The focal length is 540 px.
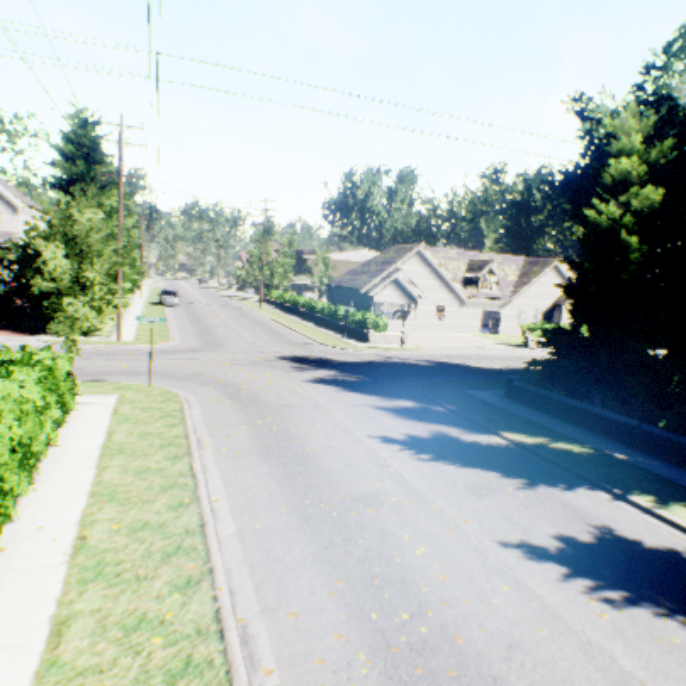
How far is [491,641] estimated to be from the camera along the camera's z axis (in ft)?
22.5

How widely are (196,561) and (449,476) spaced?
6.42m

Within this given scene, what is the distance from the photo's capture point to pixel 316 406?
61.3 feet

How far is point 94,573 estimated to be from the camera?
7945 mm

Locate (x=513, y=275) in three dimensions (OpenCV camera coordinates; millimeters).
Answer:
(17490, -6696, 53856)

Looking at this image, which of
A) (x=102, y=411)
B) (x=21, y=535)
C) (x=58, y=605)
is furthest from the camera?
(x=102, y=411)

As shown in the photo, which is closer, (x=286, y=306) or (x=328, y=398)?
(x=328, y=398)

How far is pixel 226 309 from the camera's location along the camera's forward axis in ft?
189

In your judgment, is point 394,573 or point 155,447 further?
point 155,447

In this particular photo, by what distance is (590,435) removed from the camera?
16581 millimetres

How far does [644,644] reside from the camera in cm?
685

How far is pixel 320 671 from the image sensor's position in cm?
627

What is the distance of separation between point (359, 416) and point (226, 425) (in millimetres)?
4227

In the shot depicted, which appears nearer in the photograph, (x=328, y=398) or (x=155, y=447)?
(x=155, y=447)

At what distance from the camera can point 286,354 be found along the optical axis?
29.9 metres

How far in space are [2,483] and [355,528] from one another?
5.80m

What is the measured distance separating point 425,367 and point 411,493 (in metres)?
17.2

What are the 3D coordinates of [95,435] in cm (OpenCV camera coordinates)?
(-609, 234, 1408)

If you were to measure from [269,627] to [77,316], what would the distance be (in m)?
14.3

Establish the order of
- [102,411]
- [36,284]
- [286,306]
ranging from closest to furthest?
[102,411] < [36,284] < [286,306]

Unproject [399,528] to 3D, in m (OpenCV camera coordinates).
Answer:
(1.09, 3.43, 9.88)

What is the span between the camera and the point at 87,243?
1835 centimetres

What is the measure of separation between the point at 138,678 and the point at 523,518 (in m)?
7.38
